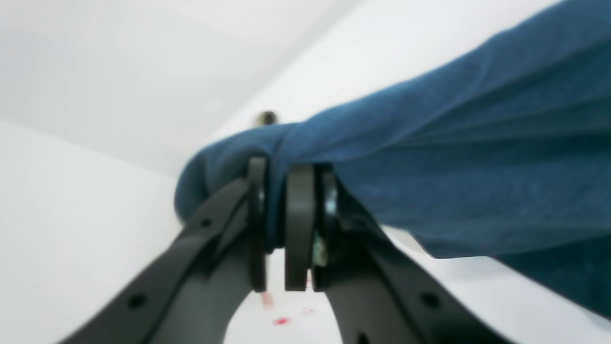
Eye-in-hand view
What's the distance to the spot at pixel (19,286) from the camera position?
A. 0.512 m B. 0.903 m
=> A
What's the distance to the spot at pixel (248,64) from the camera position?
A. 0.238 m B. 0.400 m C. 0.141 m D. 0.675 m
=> D
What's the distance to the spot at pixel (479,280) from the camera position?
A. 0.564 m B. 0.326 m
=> B
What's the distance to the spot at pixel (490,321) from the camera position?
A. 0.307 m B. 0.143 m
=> A
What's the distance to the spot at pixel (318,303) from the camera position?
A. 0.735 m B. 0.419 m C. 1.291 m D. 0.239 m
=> B
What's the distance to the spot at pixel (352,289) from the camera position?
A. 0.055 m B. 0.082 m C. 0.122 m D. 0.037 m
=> B
